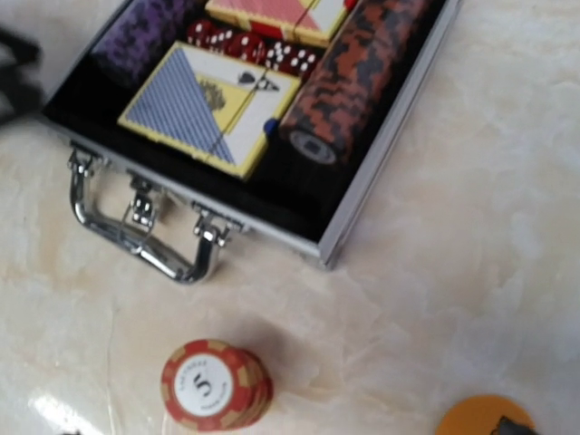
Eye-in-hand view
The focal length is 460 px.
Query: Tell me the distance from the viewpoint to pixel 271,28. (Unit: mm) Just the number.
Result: 267
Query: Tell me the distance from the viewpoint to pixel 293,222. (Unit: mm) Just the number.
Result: 208
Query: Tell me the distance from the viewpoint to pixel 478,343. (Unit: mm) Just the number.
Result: 204
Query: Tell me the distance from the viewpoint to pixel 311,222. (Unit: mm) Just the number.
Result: 208
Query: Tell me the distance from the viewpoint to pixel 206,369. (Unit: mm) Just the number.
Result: 189
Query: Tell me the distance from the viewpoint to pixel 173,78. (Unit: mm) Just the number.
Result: 263
